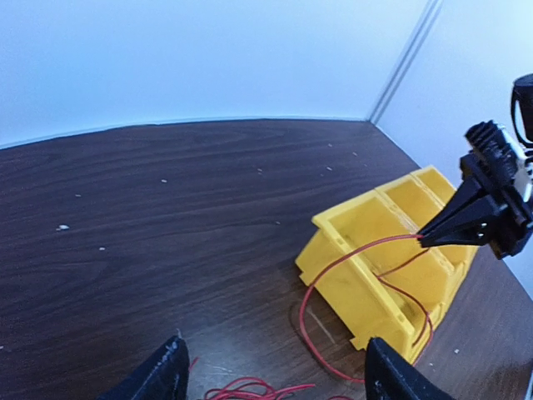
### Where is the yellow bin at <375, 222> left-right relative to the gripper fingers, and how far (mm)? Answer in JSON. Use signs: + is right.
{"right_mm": 122}

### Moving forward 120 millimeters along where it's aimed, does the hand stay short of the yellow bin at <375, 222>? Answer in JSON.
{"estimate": true}

